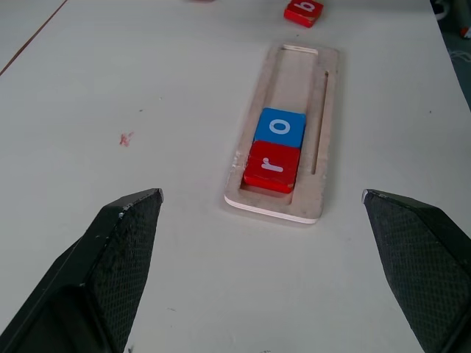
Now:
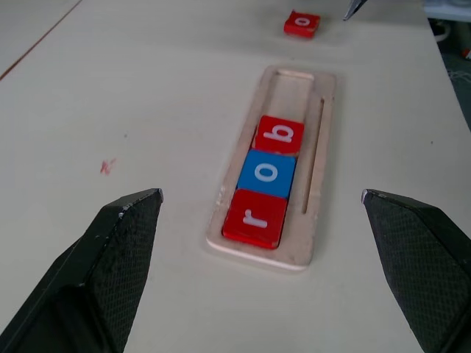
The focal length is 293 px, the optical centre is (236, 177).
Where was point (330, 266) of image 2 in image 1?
[338, 219]
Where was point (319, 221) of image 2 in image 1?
[327, 181]
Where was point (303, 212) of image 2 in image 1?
[312, 173]
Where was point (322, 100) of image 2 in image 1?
[326, 73]
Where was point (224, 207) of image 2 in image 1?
[240, 168]
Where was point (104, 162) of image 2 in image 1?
[123, 135]
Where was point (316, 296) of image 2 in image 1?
[327, 245]
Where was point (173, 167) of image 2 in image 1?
[189, 135]
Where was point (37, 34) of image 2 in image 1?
[48, 15]
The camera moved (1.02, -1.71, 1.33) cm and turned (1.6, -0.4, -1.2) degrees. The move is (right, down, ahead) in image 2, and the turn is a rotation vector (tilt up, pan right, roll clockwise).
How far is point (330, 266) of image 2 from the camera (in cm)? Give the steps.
Same point in image 1: (338, 219)
Lens distortion: small
Without the rotation = (338, 219) rotated by (-1.6, 0.4, 1.2) degrees = (340, 230)
Parallax in y = 230 - 266 = -36 px
Pixels from centre = 230 - 177 = 53 px
Depth = (focal length × move down - pixels from centre × move ahead) / parallax = (293 × (-1.71) - 53 × 1.33) / (-36) = (-501.03 - 70.49) / (-36) = -571.52 / (-36) = 15.9 cm
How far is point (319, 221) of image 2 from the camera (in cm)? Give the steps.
Same point in image 1: (327, 181)
Lens distortion: small
Without the rotation = (327, 181) rotated by (-1.6, 0.4, 1.2) degrees = (329, 191)
Parallax in y = 191 - 221 = -30 px
Pixels from centre = 191 - 177 = 14 px
Depth = (focal length × move down - pixels from centre × move ahead) / parallax = (293 × (-1.71) - 14 × 1.33) / (-30) = (-501.03 - 18.62) / (-30) = -519.65 / (-30) = 17.3 cm
